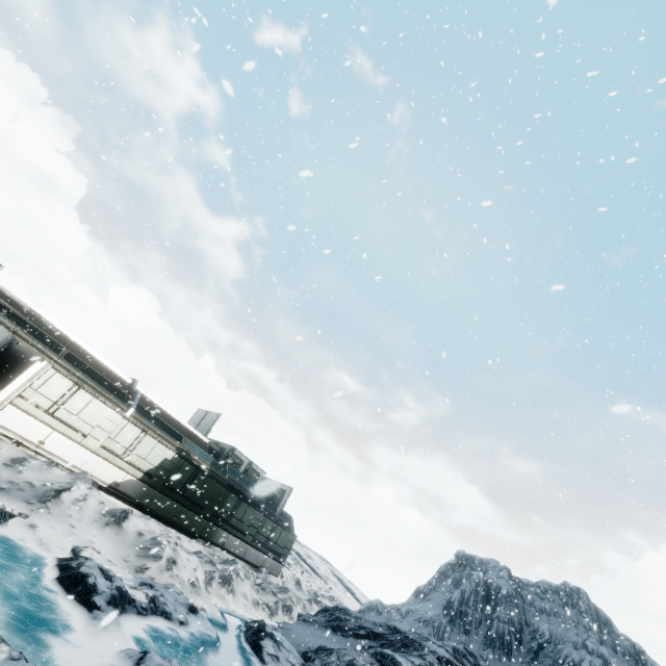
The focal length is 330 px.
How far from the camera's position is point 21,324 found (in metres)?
16.8

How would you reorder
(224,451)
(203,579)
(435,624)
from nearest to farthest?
(203,579), (224,451), (435,624)

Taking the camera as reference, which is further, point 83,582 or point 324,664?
point 324,664

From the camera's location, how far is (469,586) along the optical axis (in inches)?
1166

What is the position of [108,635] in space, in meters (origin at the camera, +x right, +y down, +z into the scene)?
(-4.13, 5.57, 6.14)

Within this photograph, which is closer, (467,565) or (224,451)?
(224,451)

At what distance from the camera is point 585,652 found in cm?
2242

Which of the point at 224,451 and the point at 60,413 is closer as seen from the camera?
the point at 60,413

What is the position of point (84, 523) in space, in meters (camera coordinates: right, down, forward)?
(-7.65, 5.88, 10.26)

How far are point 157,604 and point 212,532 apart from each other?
1094cm

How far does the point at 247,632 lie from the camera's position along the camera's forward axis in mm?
10961

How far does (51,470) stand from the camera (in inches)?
451

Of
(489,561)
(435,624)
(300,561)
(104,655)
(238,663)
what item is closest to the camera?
(104,655)

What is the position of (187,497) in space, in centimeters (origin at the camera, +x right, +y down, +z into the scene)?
(-753, 856, 1728)

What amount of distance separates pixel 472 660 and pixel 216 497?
17851 mm

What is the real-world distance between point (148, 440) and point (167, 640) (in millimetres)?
9810

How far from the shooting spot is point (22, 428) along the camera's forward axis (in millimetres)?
12672

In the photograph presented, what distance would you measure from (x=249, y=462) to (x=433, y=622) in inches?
848

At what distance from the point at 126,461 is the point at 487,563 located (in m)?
35.1

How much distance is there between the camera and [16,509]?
8.89 metres

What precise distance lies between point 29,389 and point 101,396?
254cm

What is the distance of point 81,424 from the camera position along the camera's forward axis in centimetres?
1405

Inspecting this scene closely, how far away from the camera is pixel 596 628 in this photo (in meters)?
27.8
